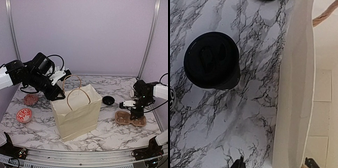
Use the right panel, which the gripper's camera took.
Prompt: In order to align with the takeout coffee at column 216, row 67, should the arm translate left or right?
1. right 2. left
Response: 2.

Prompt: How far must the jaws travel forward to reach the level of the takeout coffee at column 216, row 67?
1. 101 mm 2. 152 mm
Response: 2.

